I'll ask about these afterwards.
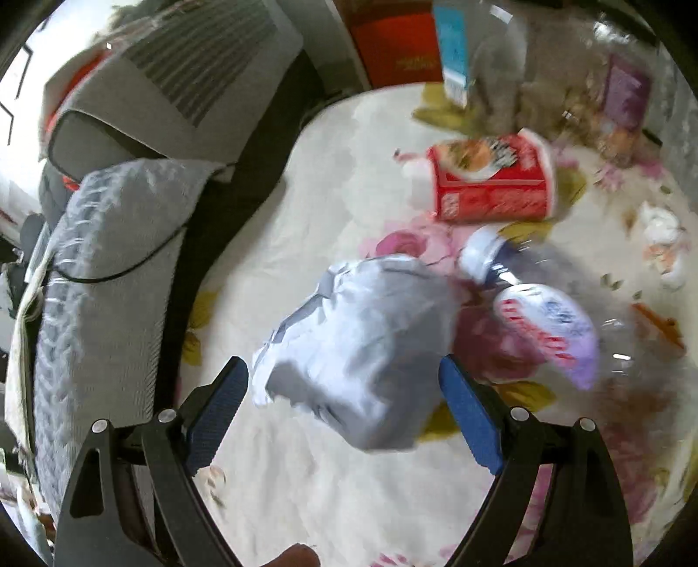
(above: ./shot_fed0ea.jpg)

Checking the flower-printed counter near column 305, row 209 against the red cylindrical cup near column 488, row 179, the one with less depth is the red cylindrical cup.
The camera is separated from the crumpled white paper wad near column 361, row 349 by 10.0 cm.
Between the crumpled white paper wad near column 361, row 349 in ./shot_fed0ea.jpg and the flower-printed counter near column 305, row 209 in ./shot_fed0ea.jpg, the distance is 17.0 cm.
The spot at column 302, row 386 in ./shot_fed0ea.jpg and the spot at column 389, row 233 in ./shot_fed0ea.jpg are 12.5 cm apart.
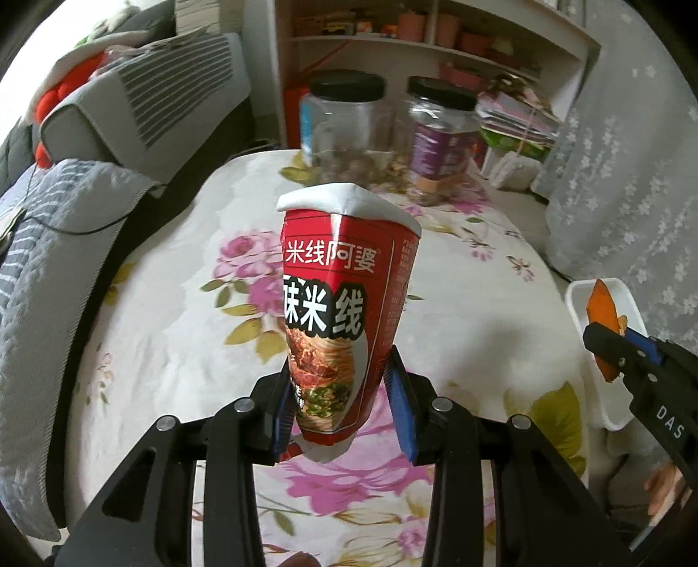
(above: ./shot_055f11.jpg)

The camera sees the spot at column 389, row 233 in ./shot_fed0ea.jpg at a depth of 18.9 cm.
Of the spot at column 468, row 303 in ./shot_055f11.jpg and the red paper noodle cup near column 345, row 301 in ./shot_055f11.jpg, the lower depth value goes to the red paper noodle cup near column 345, row 301 in ./shot_055f11.jpg.
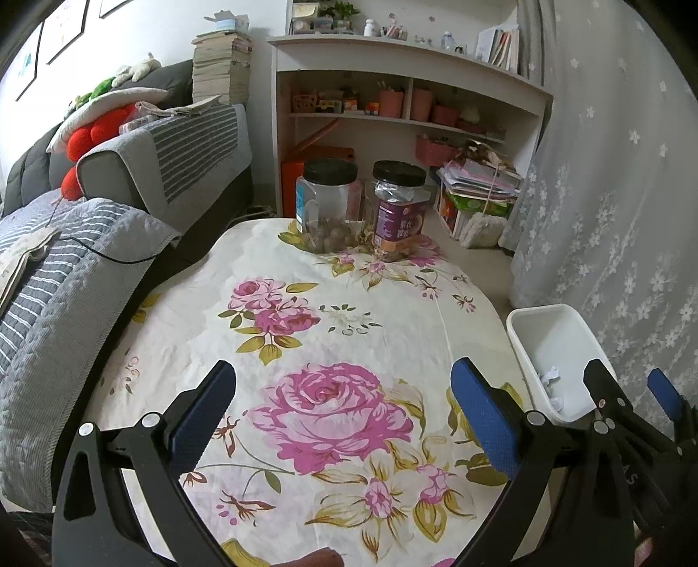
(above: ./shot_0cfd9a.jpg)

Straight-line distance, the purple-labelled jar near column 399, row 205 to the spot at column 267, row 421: 36.7 cm.
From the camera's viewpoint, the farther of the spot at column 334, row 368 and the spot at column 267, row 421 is the spot at column 334, row 368.
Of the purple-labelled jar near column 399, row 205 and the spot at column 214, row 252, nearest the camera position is the purple-labelled jar near column 399, row 205.
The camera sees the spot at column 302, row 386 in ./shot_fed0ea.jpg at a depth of 10.9 cm.
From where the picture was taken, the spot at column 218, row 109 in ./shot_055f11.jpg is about 62.9 cm away.
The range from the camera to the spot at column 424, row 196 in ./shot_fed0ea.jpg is 14.9 cm.
